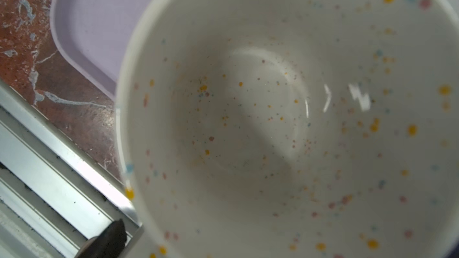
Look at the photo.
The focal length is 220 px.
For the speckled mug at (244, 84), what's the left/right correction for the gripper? Should be 23 mm to the right.
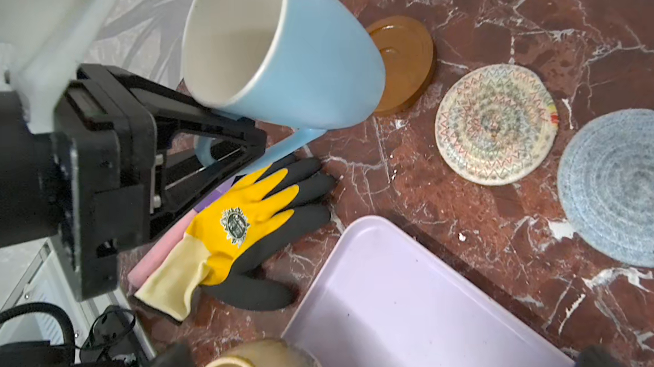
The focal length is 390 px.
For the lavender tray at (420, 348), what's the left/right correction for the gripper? Should be 37 mm to the right.
